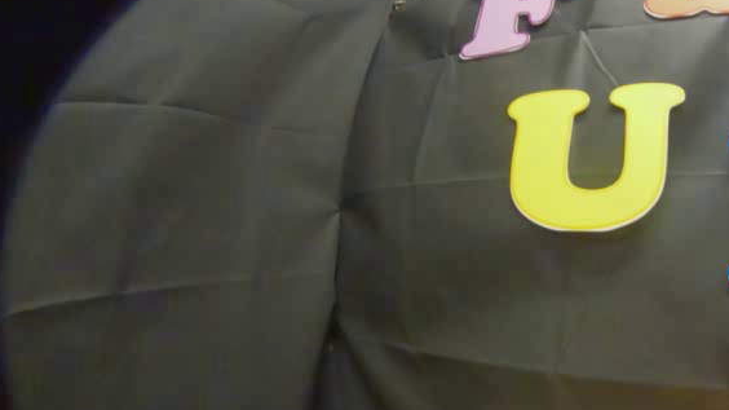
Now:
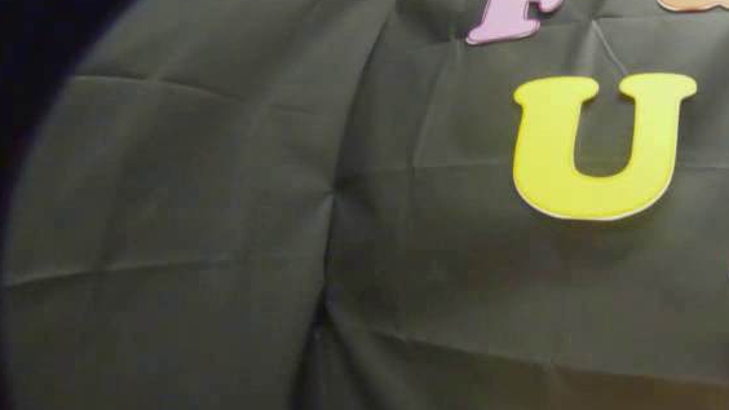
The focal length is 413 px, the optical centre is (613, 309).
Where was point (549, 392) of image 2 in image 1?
[555, 399]
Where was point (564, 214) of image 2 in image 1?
[561, 226]
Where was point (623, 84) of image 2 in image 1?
[613, 95]
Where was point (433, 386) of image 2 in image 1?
[443, 396]
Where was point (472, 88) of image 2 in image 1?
[467, 103]
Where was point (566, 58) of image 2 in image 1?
[558, 70]
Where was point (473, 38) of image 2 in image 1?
[466, 53]
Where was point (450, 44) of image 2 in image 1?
[444, 60]
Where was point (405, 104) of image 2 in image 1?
[403, 121]
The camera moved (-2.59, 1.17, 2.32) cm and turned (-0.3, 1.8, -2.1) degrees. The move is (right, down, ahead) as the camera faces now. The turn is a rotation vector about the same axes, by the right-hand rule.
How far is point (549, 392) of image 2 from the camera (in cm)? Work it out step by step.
Match in image 1: (555, 399)
Lens distortion: too large to triangulate
Estimated depth ≈ 74.9 cm
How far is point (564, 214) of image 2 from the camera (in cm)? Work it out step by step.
Match in image 1: (561, 226)
Lens distortion: too large to triangulate
Estimated depth ≈ 75.8 cm
